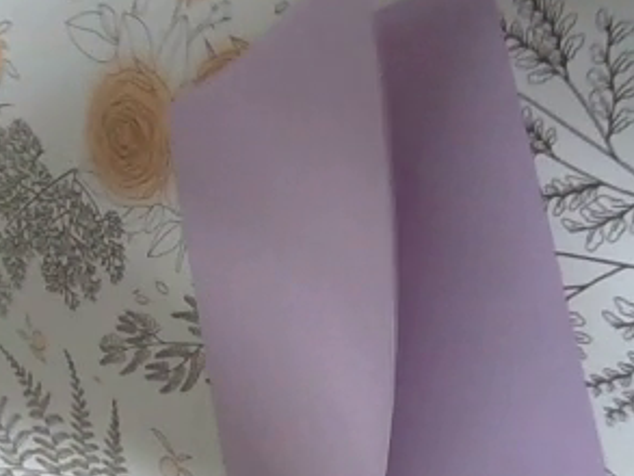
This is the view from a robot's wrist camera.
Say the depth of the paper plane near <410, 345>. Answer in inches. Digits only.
7.8
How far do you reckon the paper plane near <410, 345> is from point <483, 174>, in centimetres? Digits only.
4.2
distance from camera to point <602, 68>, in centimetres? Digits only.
17.1
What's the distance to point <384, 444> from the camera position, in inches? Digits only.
8.1
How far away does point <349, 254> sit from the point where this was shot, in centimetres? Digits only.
20.5
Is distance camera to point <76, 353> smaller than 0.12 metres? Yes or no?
No
